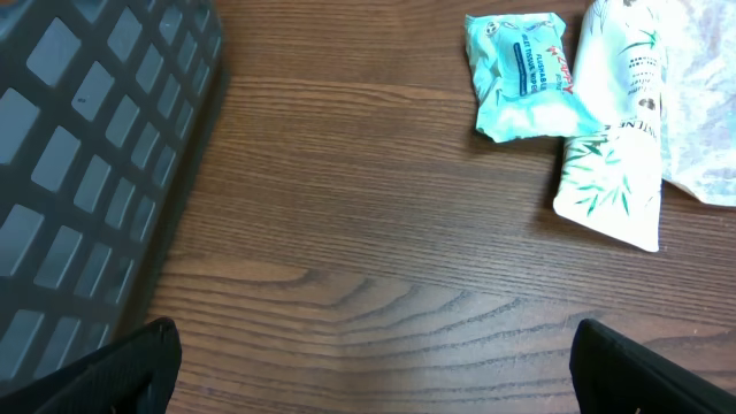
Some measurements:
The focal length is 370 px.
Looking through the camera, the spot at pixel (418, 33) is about 330 mm away.
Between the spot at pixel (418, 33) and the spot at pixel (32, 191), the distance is 294 mm.
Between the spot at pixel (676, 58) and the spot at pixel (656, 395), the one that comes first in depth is the spot at pixel (656, 395).
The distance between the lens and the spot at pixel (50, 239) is 155 mm.
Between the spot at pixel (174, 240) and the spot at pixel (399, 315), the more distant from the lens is the spot at pixel (174, 240).
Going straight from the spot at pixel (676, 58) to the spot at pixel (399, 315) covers 276 mm.
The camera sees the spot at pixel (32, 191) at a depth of 146 mm.
